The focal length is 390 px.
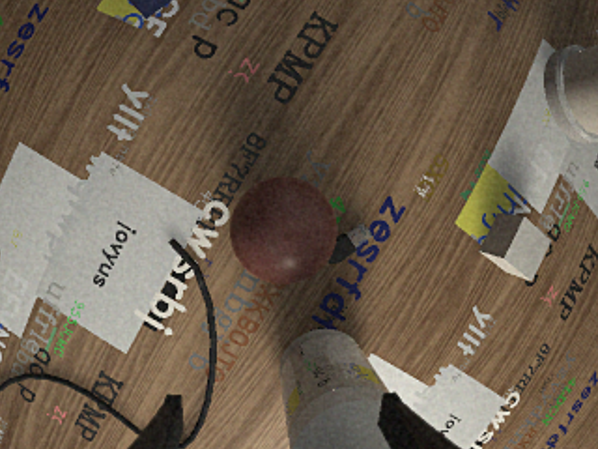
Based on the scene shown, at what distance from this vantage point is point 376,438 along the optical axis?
0.17m

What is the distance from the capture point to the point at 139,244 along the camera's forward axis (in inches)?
10.45

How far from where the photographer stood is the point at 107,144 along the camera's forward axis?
10.10 inches

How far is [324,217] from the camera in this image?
221mm

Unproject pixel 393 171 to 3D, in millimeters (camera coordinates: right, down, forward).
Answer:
(70, -40, 284)

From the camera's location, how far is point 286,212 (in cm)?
21.2

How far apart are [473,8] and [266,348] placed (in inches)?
12.96

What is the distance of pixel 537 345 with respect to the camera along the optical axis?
12.42 inches

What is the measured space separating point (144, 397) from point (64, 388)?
73mm

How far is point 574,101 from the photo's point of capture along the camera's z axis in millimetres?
270

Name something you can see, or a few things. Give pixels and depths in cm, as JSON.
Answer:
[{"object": "ball", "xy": [283, 231], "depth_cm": 21.0}, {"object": "bottle", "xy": [341, 429], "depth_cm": 17.1}, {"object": "plug", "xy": [350, 242], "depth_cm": 27.0}, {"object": "cube", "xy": [514, 246], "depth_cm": 26.3}]

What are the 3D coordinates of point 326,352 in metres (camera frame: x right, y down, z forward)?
(0.019, 0.082, 0.243)

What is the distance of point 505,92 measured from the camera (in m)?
0.29

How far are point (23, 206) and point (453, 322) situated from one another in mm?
356
